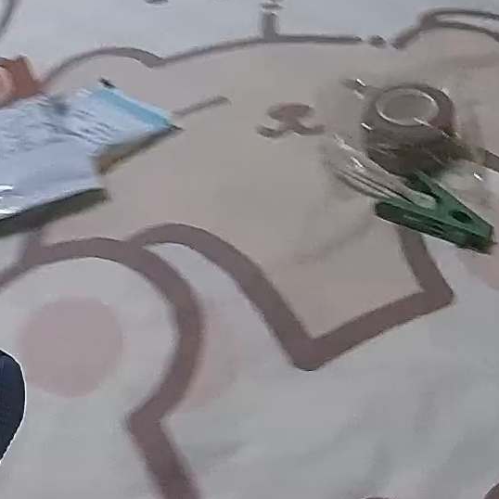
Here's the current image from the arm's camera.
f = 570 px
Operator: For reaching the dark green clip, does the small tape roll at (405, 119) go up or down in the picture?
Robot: down
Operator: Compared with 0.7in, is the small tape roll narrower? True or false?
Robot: false
